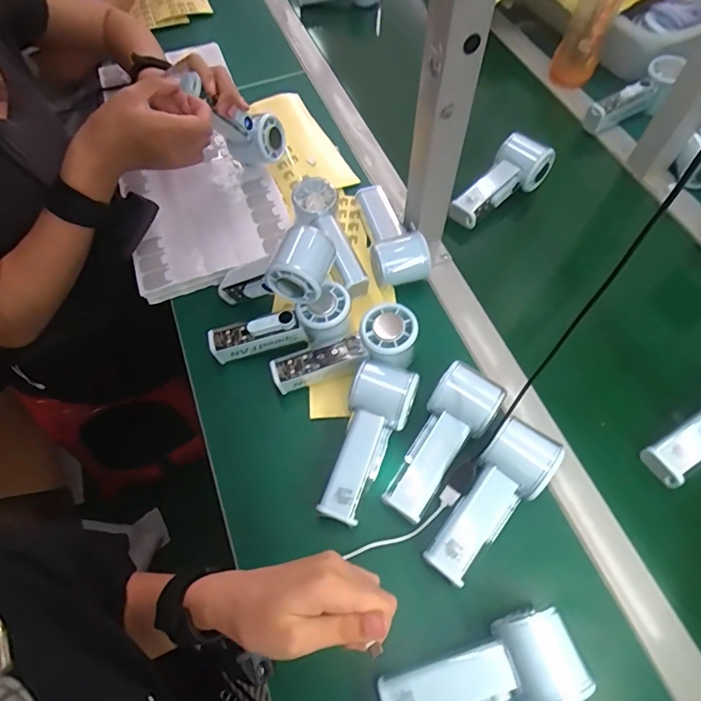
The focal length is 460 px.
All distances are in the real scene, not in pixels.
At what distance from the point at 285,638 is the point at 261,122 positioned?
55.3 cm

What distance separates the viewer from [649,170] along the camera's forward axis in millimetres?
632

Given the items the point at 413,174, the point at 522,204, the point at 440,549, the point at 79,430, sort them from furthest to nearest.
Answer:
the point at 79,430, the point at 522,204, the point at 413,174, the point at 440,549

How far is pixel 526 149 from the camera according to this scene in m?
0.62

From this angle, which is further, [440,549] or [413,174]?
[413,174]

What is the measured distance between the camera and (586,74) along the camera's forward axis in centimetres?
73.2

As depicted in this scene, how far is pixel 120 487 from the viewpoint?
3.637ft

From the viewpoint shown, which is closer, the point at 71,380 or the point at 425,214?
the point at 425,214

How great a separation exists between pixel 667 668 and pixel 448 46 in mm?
553

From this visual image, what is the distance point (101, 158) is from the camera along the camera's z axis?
43.2 cm

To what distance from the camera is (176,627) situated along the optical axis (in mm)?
331

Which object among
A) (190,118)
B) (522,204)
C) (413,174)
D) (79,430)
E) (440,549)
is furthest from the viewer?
(79,430)

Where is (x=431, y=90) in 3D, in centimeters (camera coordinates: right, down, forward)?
(7.2, -23.2, 41.2)

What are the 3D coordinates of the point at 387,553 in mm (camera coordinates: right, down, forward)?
(34, 186, 425)

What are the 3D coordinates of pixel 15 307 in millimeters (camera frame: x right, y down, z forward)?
(-341, -44, 471)

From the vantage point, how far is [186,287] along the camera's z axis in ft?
1.82

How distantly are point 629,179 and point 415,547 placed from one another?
0.61m

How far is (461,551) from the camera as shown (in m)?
0.39

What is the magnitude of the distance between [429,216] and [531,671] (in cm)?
44.6

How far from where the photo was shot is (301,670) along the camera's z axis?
53.9cm

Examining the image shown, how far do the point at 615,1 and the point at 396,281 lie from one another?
52.2cm

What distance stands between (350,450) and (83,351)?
1.589ft

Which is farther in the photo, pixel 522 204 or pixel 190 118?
pixel 522 204
